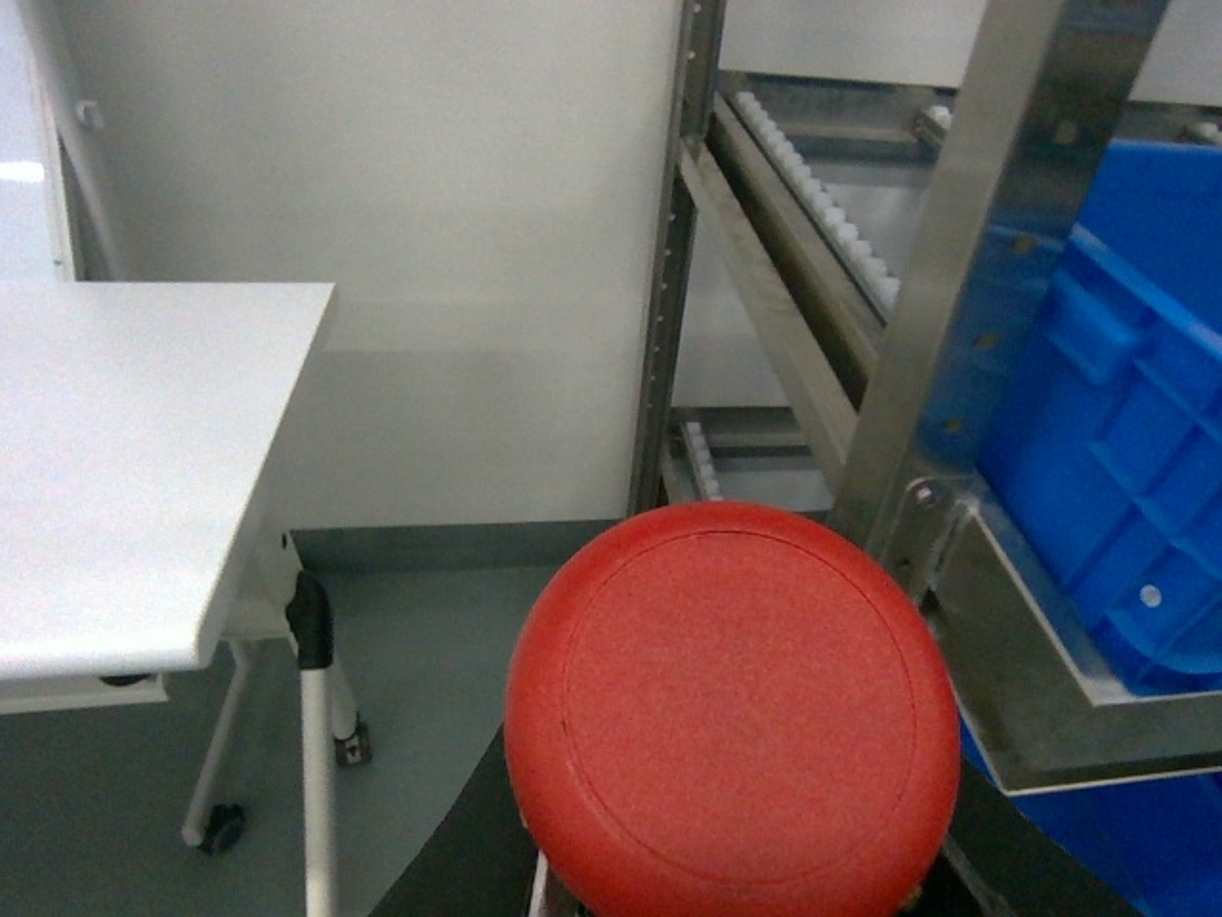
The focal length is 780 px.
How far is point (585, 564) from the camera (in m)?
0.07
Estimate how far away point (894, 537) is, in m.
0.47
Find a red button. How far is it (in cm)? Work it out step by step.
Pixel: (736, 717)
Endpoints: (506, 708), (955, 708)
Size in the image = 955 - 506 = 449 px
Actual size ≈ 3.8 cm
Depth = focal length × actual size / size in the image = 780 × 3.8 / 449 = 6.6 cm
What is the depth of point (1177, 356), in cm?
34.5
